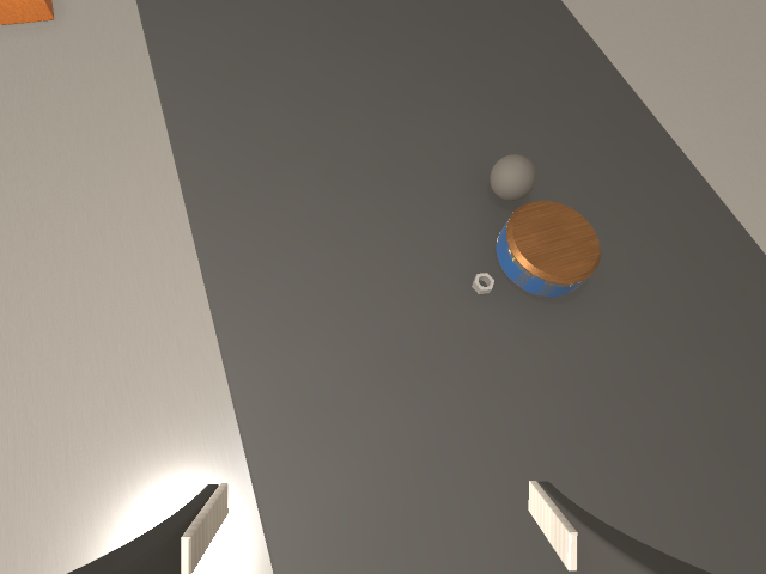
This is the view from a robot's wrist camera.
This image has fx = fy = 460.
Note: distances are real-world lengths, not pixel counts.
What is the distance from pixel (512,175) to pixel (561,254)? 86 millimeters
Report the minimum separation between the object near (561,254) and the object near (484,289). 15 millimeters
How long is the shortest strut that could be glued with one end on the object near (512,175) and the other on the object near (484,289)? 82 millimeters
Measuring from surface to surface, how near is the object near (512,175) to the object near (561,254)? 14 millimeters
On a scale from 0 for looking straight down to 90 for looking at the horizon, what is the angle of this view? 28 deg
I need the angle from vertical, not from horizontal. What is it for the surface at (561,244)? 90 deg
